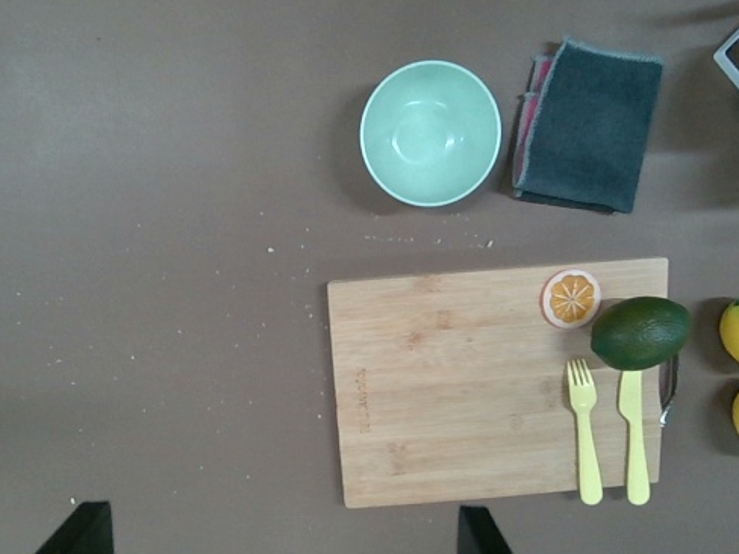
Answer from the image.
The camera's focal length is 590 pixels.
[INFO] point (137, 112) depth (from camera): 53.4 cm
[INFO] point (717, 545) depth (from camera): 64.8 cm
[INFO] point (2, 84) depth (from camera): 52.1 cm
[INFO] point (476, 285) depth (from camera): 56.8 cm
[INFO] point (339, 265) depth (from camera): 56.9 cm
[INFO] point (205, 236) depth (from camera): 55.5 cm
